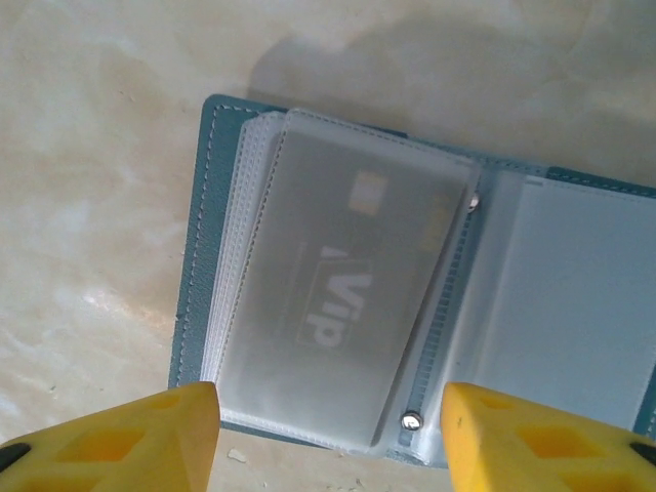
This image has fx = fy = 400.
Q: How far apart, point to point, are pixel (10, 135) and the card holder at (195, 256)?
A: around 2.7 in
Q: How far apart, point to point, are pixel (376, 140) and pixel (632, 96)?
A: around 3.1 in
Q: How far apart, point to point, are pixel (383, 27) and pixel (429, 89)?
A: around 0.9 in
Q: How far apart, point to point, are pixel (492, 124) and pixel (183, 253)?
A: around 4.0 in
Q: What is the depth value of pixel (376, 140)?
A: around 4.4 in
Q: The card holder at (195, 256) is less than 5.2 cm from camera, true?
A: no
